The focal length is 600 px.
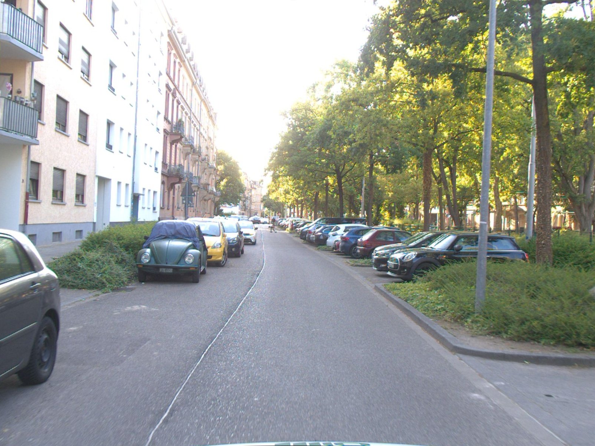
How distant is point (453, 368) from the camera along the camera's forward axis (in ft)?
21.3

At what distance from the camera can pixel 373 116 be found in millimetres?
22236

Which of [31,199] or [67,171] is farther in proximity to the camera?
[67,171]

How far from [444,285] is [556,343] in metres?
3.46

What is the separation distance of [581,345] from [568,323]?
13.9 inches

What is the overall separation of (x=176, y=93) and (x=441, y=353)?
5262cm

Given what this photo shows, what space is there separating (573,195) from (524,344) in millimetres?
27159

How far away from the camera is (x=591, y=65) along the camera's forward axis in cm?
1153

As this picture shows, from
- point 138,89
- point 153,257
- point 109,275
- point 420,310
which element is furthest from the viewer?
point 138,89

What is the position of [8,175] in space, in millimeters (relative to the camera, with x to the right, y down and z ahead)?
(-9685, -1523, 19990)

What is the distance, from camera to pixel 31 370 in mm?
5384

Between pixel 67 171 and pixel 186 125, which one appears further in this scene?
pixel 186 125

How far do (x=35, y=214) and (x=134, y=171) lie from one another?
16.8 m

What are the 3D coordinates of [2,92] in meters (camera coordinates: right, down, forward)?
(-9.88, -4.16, 19.95)

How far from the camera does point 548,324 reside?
25.7 ft

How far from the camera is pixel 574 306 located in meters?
8.54

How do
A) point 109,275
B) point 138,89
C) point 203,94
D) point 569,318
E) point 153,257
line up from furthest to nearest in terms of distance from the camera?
point 203,94 > point 138,89 > point 153,257 > point 109,275 > point 569,318

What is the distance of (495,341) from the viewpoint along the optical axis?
799cm

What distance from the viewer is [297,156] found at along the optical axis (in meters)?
45.0

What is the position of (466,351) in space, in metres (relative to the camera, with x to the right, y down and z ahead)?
(2.04, 1.47, 7.25)

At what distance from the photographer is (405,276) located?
15923mm

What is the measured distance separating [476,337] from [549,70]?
25.9 ft

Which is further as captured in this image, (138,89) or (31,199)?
(138,89)
